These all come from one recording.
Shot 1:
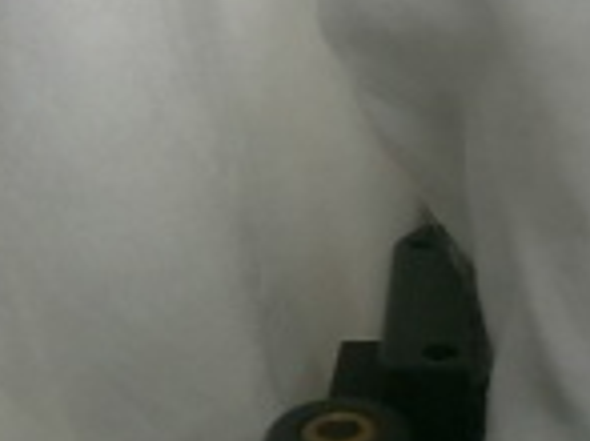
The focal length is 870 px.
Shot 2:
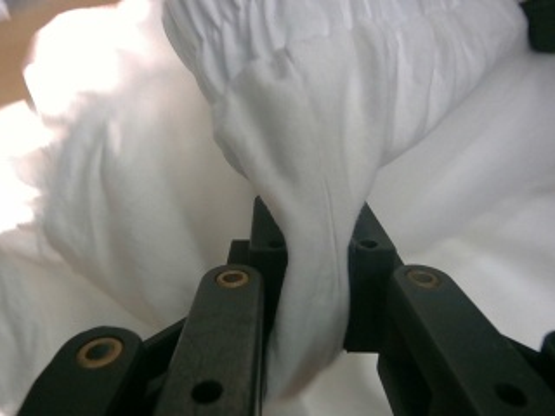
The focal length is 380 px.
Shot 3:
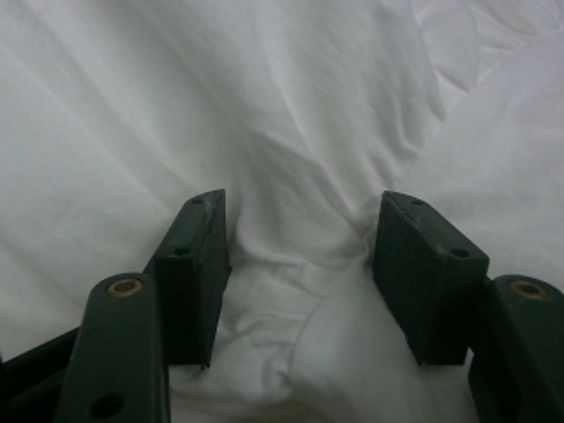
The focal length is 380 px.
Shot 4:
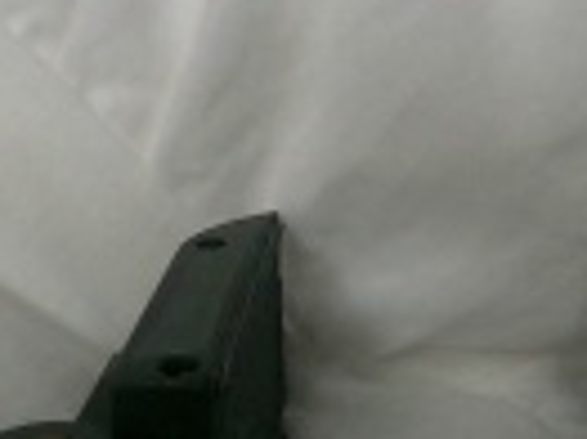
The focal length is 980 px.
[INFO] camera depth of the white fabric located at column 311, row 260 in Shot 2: 0.080m
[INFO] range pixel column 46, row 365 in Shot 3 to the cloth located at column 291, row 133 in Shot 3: 0.088m
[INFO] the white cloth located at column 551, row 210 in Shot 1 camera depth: 0.077m
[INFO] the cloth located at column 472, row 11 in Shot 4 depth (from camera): 0.117m
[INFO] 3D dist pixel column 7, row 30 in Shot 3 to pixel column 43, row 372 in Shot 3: 0.117m
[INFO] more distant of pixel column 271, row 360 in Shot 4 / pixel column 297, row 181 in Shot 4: Pixel column 297, row 181 in Shot 4
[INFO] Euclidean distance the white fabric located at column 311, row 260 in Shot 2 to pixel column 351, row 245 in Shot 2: 0.009m
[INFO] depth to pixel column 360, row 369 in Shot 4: 0.122m
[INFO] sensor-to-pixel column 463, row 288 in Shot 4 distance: 0.116m
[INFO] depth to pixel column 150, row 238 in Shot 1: 0.108m
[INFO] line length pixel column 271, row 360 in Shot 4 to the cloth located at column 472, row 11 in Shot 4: 0.049m
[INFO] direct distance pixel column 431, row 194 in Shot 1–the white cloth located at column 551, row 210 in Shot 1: 0.021m
